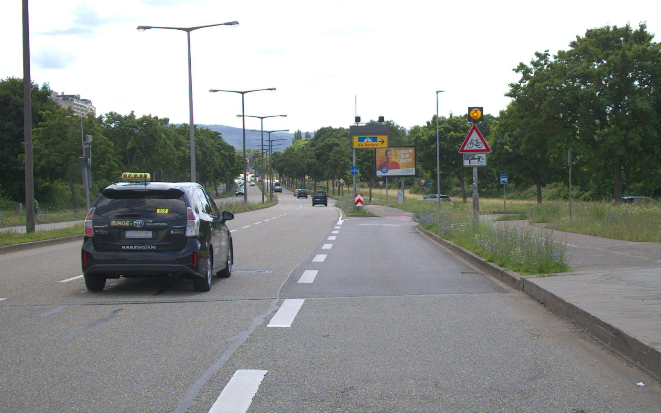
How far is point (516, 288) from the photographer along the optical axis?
1800 cm

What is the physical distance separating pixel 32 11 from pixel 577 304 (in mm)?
22206

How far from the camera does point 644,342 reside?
1036 centimetres

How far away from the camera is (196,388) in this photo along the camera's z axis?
341 inches

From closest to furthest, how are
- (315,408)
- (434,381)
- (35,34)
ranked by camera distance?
(315,408)
(434,381)
(35,34)

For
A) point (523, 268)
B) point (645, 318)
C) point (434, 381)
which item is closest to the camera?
point (434, 381)

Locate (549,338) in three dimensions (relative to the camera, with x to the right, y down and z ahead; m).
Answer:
(2.24, 1.36, 11.92)

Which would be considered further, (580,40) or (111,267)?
(580,40)

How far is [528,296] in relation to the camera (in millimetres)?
16434

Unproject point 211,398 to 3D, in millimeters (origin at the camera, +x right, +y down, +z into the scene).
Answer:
(-844, 1402, 8508)

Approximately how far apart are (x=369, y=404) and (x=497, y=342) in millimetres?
3596

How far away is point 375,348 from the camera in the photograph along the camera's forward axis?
36.3ft

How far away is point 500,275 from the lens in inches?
807

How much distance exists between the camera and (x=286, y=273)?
20510 mm

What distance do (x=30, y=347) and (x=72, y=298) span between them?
15.6 ft

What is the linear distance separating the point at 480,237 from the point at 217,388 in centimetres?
2009

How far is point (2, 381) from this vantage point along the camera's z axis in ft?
29.3

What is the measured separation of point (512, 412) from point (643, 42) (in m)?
72.9

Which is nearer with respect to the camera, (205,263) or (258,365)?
(258,365)

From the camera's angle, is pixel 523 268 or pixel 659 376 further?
pixel 523 268

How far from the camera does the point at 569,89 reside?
74.9 m

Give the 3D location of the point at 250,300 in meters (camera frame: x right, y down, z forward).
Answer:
(-1.01, 1.27, 15.35)

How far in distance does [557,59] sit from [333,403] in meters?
73.3
